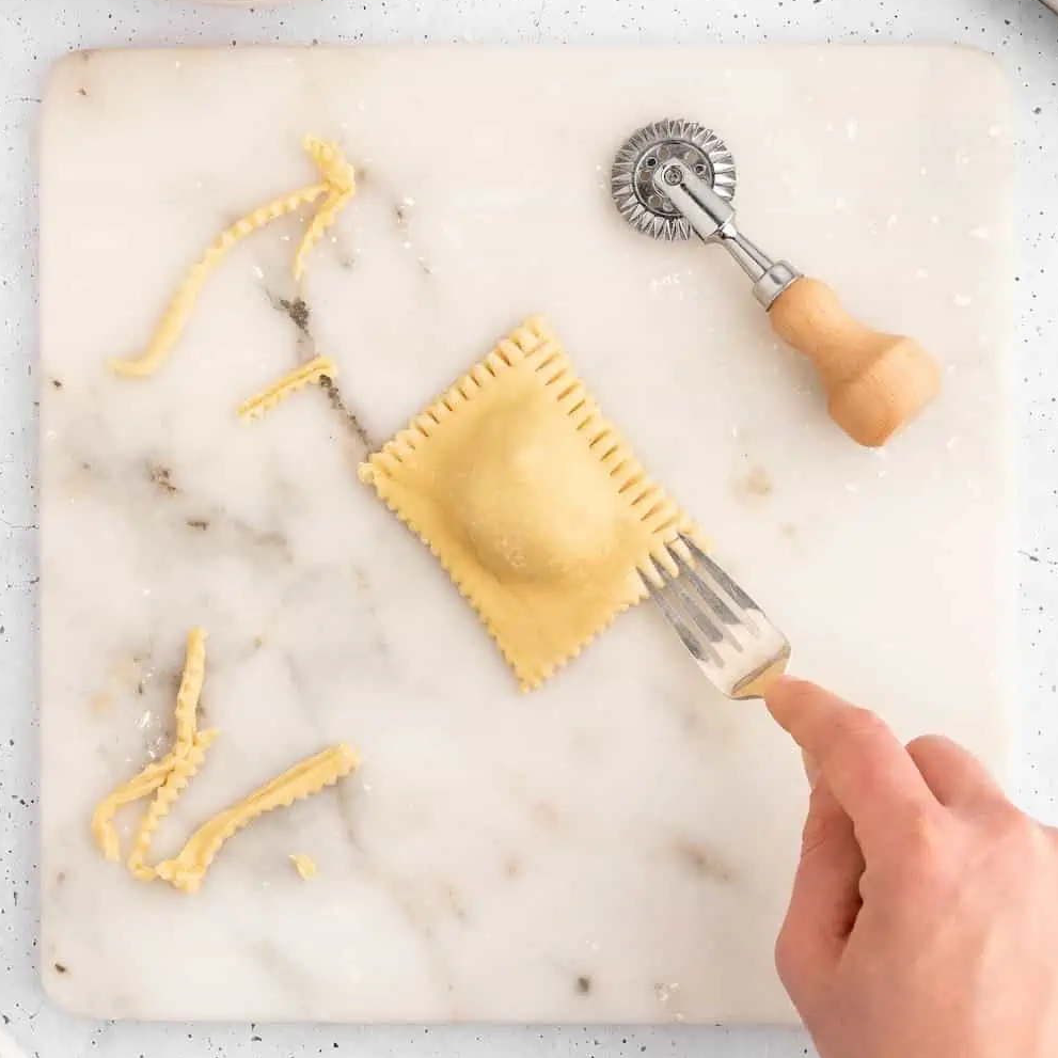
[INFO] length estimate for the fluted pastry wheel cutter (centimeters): 12.3
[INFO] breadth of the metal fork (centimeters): 2.4
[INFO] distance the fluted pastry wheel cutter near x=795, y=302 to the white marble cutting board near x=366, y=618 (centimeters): 16.8
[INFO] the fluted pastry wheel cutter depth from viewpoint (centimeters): 70.0
